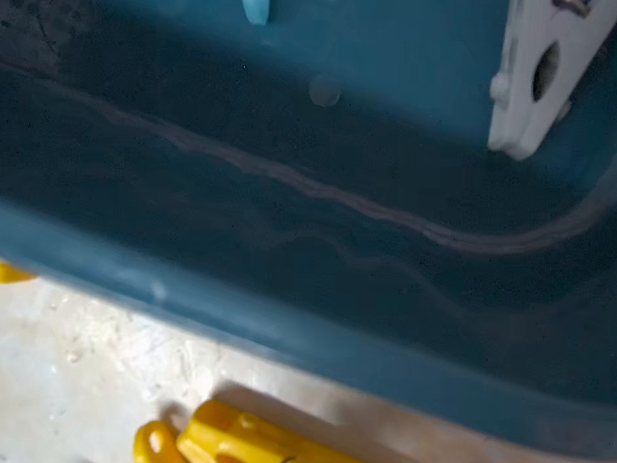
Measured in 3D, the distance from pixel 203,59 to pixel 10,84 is 4.4 cm.
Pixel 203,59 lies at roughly 11.1 cm from the camera.
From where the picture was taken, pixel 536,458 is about 10.4 cm away.
